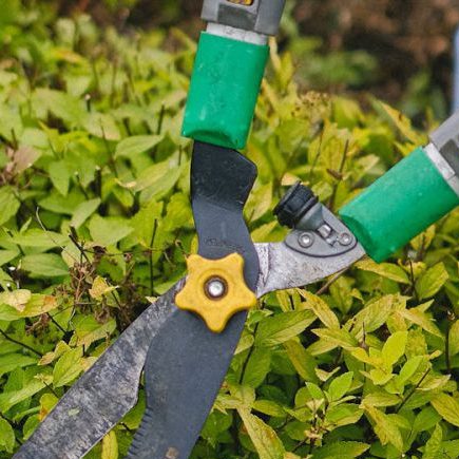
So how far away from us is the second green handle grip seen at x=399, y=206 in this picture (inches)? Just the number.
28.6
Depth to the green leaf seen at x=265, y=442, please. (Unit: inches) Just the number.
29.3
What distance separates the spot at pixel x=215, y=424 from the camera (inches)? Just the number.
30.5
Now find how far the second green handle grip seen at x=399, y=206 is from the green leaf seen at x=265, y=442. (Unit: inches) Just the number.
5.7
